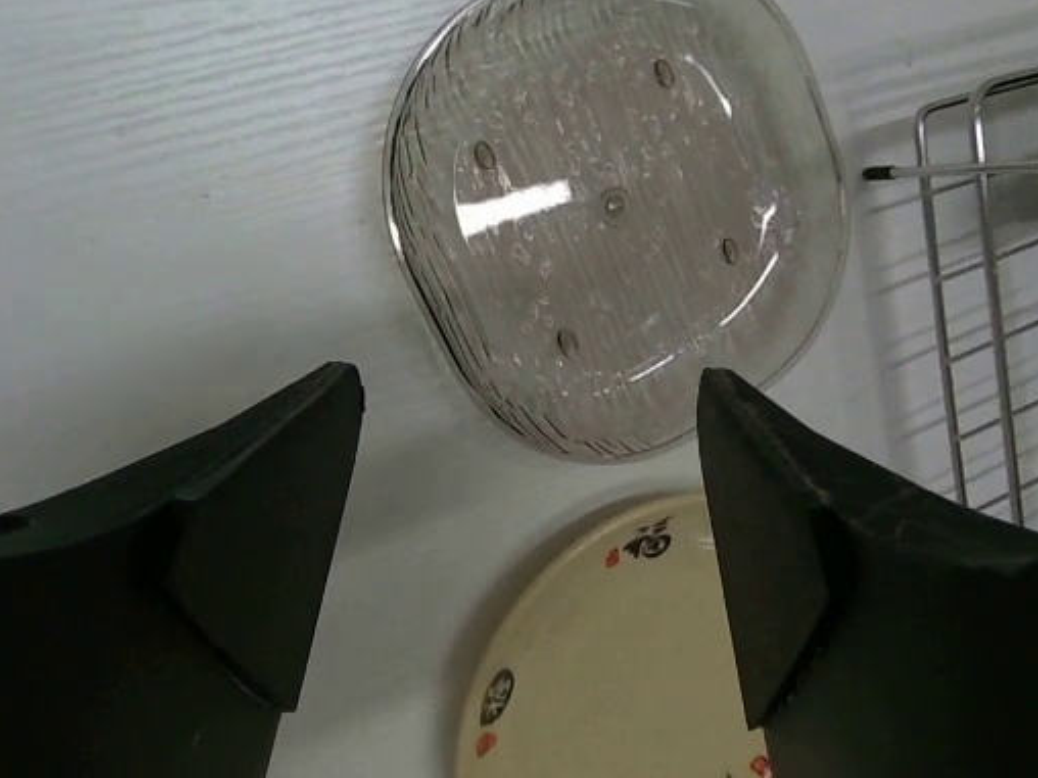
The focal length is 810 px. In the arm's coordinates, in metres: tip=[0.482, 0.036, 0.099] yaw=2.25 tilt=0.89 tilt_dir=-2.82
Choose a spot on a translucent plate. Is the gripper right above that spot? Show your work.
Translucent plate: pixel (616, 201)
Spot straight below the gripper: (411, 333)
Error right in the picture ≈ 0.065 m
Error up in the picture ≈ 0.039 m
Picture right, in the arm's axes = (cos(yaw), sin(yaw)) = (cos(2.25), sin(2.25)) = (-0.628, 0.778)
Picture up, in the arm's axes = (-sin(yaw), cos(yaw)) = (-0.778, -0.628)
Move = error right · picture right + error up · picture up = 0.065 · (-0.628, 0.778) + 0.039 · (-0.778, -0.628) = (-0.071, 0.026) m
New position = tip + move = (0.482, 0.036) + (-0.071, 0.026) = (0.411, 0.062) m
Distance to move = √((-0.071)² + 0.026²) = 0.076 m
Lined up (within 0.02 m)? 0.076 ≥ 0.02, so no
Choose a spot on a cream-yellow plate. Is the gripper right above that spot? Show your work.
Cream-yellow plate: pixel (605, 676)
Spot straight below the gripper: (411, 333)
Error right in the picture ≈ 0.064 m
Error up in the picture ≈ -0.118 m
Picture right, in the arm's axes = (cos(yaw), sin(yaw)) = (cos(2.25), sin(2.25)) = (-0.628, 0.778)
Picture up, in the arm's axes = (-sin(yaw), cos(yaw)) = (-0.778, -0.628)
Move = error right · picture right + error up · picture up = 0.064 · (-0.628, 0.778) + (-0.118) · (-0.778, -0.628) = (0.052, 0.124) m
New position = tip + move = (0.482, 0.036) + (0.052, 0.124) = (0.534, 0.160) m
Distance to move = √(0.052² + 0.124²) = 0.134 m
Lined up (within 0.02 m)? 0.134 ≥ 0.02, so no
